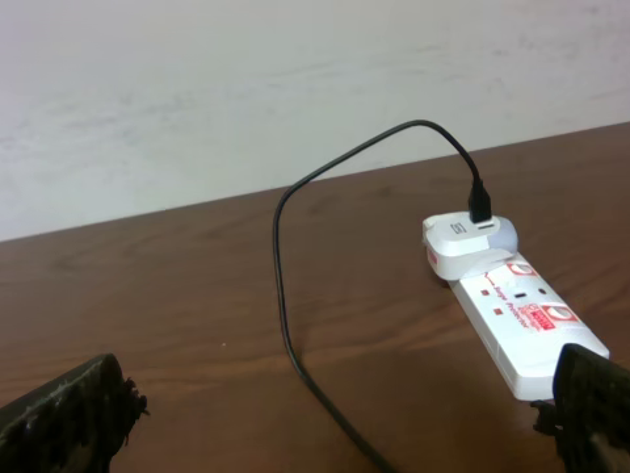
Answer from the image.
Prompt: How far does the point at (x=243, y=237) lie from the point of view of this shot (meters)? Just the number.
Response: 0.527

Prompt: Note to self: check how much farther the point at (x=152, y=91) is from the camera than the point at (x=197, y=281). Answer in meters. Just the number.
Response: 0.091

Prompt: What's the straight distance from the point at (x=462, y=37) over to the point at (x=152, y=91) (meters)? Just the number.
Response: 0.408

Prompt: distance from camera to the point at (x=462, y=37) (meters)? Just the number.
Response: 0.548

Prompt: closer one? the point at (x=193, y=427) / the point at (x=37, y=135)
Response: point at (x=193, y=427)

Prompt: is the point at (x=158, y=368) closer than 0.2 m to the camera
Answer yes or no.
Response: No.

